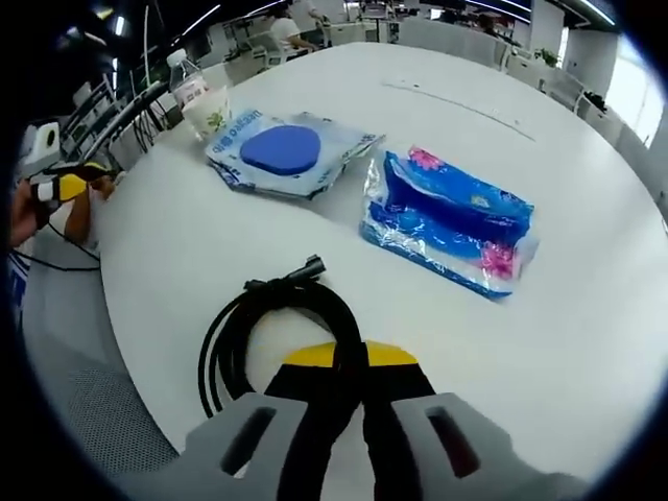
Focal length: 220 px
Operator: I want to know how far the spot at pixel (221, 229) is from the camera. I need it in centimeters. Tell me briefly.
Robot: It's 18.2cm away.
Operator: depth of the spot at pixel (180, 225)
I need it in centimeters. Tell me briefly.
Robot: Depth: 19.4cm.
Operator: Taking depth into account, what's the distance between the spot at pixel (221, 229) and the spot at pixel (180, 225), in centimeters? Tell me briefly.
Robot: Somewhere around 6.8cm.
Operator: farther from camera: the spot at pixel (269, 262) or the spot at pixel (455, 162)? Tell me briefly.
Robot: That's the spot at pixel (455, 162).
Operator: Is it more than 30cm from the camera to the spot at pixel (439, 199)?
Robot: no
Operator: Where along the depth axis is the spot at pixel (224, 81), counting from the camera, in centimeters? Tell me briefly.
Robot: Somewhere near 131.4cm.
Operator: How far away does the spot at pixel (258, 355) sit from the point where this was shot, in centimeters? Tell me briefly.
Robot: Estimated at 12.6cm.
